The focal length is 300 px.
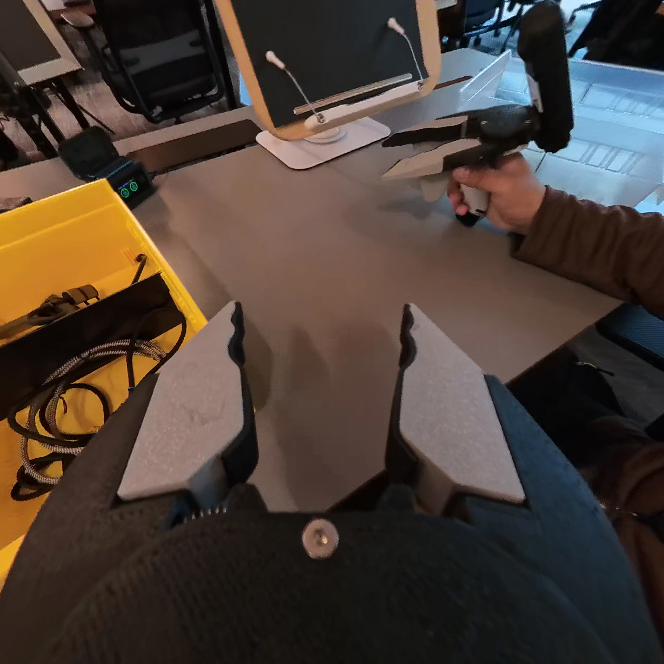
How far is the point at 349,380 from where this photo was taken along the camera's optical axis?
297mm

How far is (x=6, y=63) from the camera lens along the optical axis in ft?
1.721

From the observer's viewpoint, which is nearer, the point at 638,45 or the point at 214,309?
the point at 214,309

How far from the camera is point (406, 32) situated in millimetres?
453

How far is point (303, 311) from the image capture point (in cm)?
34.5

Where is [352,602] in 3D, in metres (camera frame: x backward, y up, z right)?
(-0.043, -0.039, 0.003)

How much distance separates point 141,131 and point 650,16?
9.768 ft

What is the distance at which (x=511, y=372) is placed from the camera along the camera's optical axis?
0.301 metres

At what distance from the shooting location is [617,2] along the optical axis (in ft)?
4.887

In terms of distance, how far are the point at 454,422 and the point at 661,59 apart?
8.093ft

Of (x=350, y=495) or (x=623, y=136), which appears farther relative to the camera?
(x=623, y=136)

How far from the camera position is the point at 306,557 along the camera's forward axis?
48 millimetres

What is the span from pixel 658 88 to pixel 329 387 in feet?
2.168

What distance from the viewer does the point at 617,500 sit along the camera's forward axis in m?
0.286

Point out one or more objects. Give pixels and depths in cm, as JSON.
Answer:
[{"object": "grey table", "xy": [314, 244], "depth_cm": 40.7}]

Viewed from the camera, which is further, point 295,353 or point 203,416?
point 295,353

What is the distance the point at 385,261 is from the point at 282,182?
0.241 metres

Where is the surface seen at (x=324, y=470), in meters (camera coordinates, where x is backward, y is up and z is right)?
(-0.252, -0.116, -0.007)
